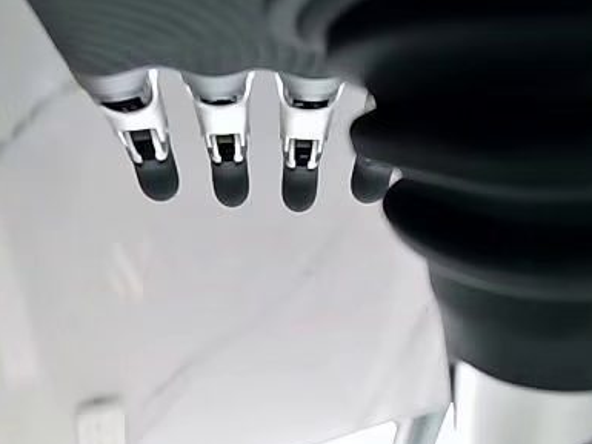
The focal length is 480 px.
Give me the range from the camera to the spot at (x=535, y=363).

Roughly 0.066 metres.

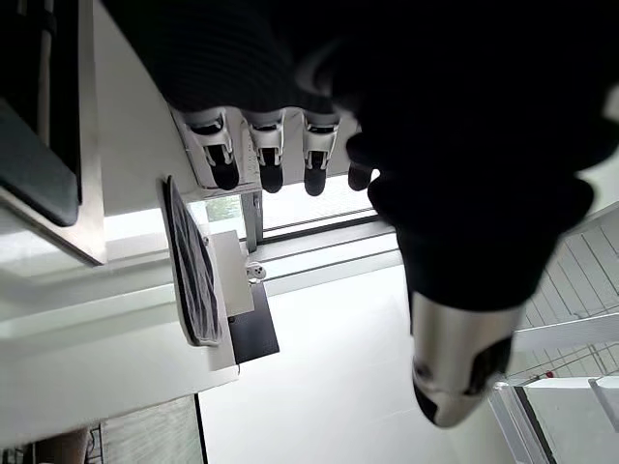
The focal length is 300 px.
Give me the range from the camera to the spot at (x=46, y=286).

Roughly 0.098 metres.

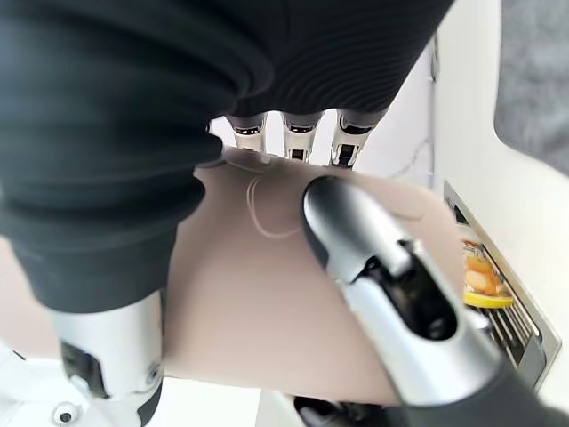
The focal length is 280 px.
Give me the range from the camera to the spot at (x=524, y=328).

Roughly 0.396 metres.

